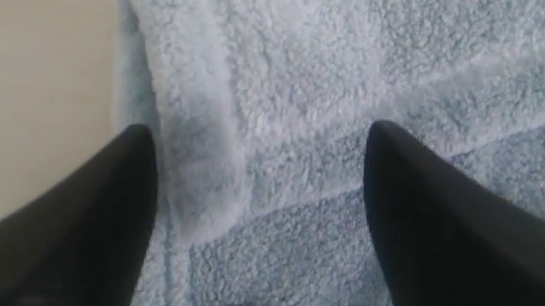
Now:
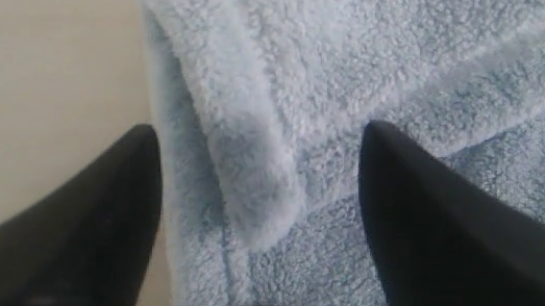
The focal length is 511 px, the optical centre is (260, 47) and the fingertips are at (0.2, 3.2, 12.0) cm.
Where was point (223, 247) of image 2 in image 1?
[166, 249]
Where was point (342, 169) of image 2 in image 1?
[292, 174]
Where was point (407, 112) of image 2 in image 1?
[361, 127]
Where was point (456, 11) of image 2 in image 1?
[416, 36]
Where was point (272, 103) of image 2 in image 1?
[231, 94]
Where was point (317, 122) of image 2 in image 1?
[274, 124]
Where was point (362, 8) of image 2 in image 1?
[330, 17]
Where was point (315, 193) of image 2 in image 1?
[262, 196]
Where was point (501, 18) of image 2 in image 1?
[457, 47]
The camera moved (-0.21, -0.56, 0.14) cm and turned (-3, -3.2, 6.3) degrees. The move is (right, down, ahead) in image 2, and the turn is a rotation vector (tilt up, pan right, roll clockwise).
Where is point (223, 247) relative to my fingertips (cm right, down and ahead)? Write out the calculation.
Match in image 1: (166, 249)
Lens distortion: small
Without the rotation = (166, 249) rotated by (3, 3.2, -6.3) degrees = (217, 225)
Disparity in y = 225 − 247 = -22 px
Pixels from centre = 225 − 47 = 178 px
Depth = (focal length × move down − pixels from centre × move ahead) / disparity = (511 × (-0.56) − 178 × 0.14) / (-22) = (-286.16 − 24.92) / (-22) = -311.08 / (-22) = 14.1 cm
Right of the camera = (x − centre x) × depth / focal length = (223 − 260) × 14.1 / 511 = -1.0 cm
Down from the camera = (y − centre y) × depth / focal length = (247 − 47) × 14.1 / 511 = 5.5 cm
Offset = (right, down, depth) − fingertips = (-1.0, 5.5, 14.1) − (0.2, 3.2, 12.0) = (-1.2, 2.3, 2.1) cm
Between the fingers? no
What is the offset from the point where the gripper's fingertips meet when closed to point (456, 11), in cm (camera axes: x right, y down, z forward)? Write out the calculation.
Match in image 1: (416, 36)
Lens distortion: small, but there's too little parallax to triangulate reliably
Depth by eye ≈ 14.9 cm
Right of the camera = (x − centre x) × depth / focal length = (456 − 260) × 14.9 / 511 = 5.7 cm
Down from the camera = (y − centre y) × depth / focal length = (11 − 47) × 14.9 / 511 = -1.0 cm
Offset = (right, down, depth) − fingertips = (5.7, -1.0, 14.9) − (0.2, 3.2, 12.0) = (5.5, -4.2, 2.9) cm
Between the fingers? no
